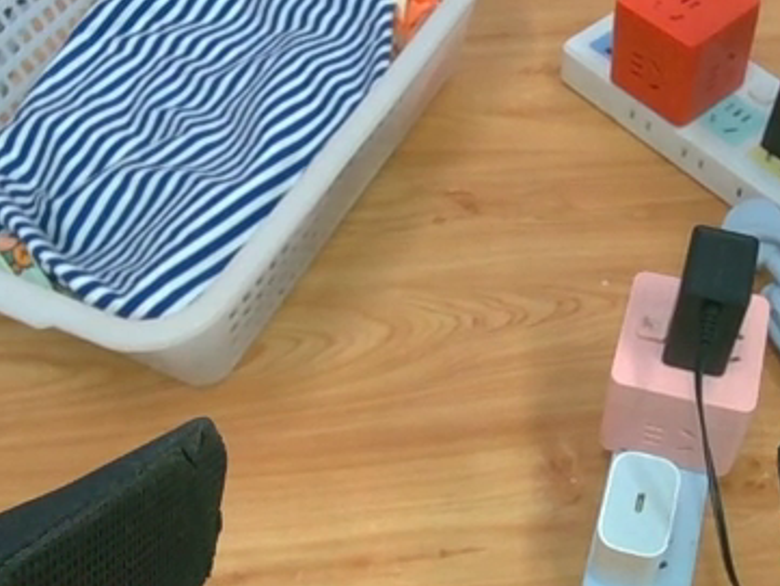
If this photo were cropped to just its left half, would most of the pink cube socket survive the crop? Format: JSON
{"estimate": "no"}

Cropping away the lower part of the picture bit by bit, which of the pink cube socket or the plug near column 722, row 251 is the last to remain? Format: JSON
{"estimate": "the plug"}

